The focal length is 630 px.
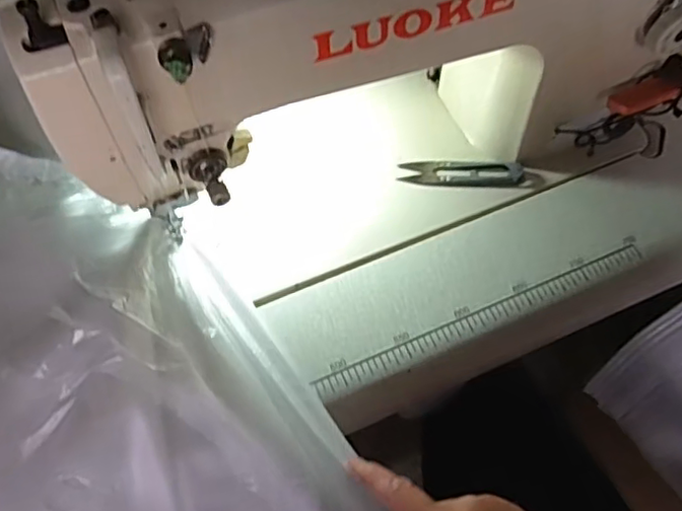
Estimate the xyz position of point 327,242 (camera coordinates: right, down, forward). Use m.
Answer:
(-0.011, -0.010, 0.508)

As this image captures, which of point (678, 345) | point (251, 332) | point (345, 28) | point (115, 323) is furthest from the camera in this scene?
point (678, 345)

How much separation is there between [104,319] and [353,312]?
0.580 feet

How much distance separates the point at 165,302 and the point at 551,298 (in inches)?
11.40

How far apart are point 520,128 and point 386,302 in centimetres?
17.5

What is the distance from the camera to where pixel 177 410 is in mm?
402

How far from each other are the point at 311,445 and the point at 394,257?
16.0cm

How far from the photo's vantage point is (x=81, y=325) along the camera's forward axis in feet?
1.328

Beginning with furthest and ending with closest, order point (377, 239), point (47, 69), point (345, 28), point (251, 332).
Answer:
point (377, 239) → point (251, 332) → point (345, 28) → point (47, 69)

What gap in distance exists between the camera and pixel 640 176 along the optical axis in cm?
53.8

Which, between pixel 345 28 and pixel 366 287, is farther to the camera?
pixel 366 287

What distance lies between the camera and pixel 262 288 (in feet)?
1.581

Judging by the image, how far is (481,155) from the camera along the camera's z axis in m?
0.543

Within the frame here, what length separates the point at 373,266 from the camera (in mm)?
491

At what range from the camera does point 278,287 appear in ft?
1.586

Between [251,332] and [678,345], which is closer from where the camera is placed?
[251,332]

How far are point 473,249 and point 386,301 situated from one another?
0.279ft

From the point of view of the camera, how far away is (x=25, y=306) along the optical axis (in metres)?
0.435

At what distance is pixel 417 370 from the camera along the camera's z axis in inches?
18.00

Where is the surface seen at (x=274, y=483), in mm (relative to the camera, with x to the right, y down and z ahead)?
(-41, 142, 391)

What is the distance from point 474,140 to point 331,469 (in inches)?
12.07

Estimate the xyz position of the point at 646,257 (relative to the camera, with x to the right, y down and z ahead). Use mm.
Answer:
(242, 1, 495)

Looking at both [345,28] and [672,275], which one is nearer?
[345,28]
